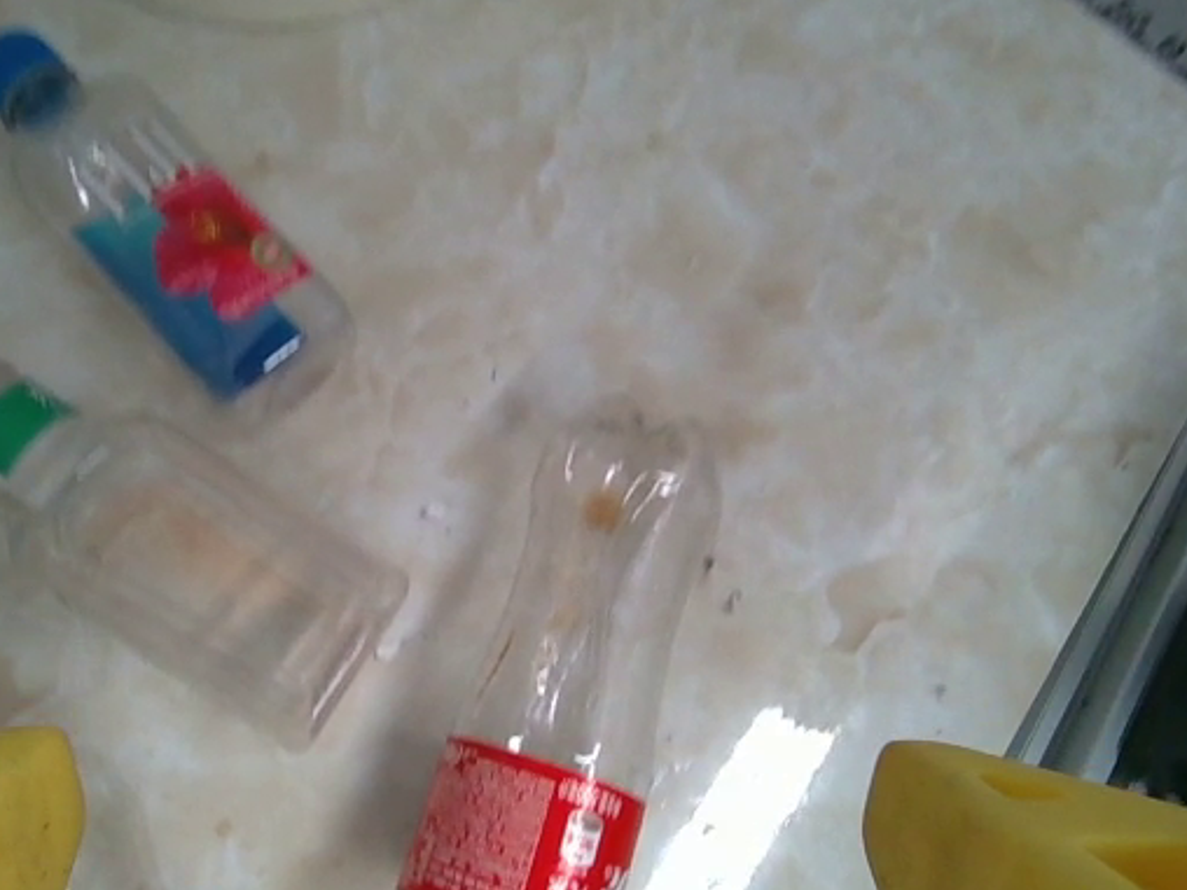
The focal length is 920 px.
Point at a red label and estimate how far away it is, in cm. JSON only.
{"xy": [522, 851], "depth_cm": 23.8}
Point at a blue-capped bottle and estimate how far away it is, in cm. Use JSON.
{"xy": [113, 169], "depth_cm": 28.6}
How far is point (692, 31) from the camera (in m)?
0.42
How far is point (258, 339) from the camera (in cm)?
28.2
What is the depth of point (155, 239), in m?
0.28
